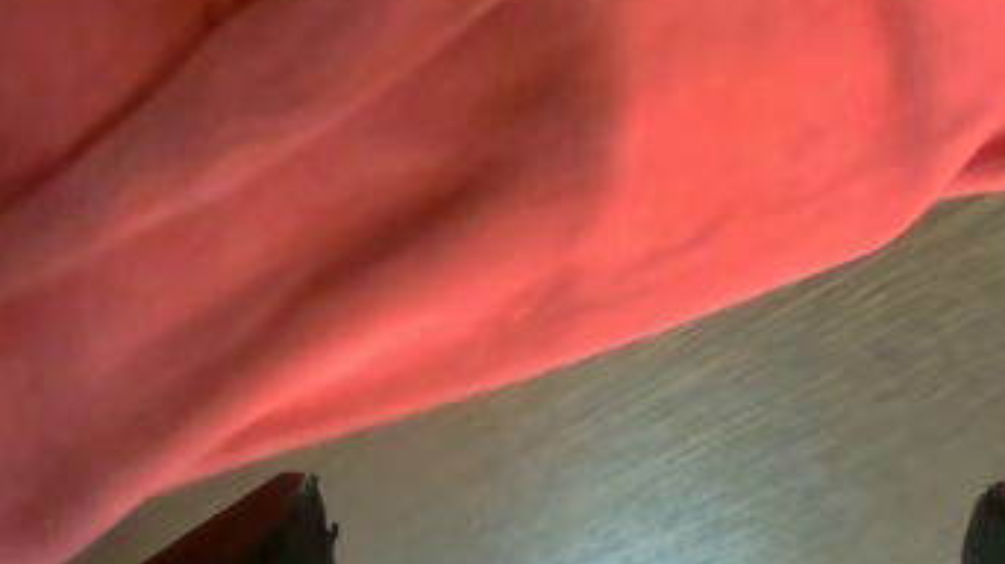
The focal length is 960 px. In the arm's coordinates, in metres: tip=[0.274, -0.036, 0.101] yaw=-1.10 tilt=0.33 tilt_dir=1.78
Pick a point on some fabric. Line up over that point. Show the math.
Fabric: pixel (365, 16)
Where the gripper would land: (816, 183)
Error right in the picture ≈ -0.103 m
Error up in the picture ≈ 0.027 m
Picture right, in the arm's axes = (cos(yaw), sin(yaw)) = (cos(-1.10), sin(-1.10)) = (0.454, -0.891)
Picture up, in the arm's axes = (-sin(yaw), cos(yaw)) = (0.891, 0.454)
Move = error right × picture right + error up × picture up = -0.103 × (0.454, -0.891) + 0.027 × (0.891, 0.454) = (-0.023, 0.104) m
Goal = tip + move = (0.274, -0.036) + (-0.023, 0.104) = (0.251, 0.068) m
Length of the move = √((-0.023)² + 0.104²) = 0.107 m
Lined up before moving (within 0.02 m)? 0.107 ≥ 0.02, so no
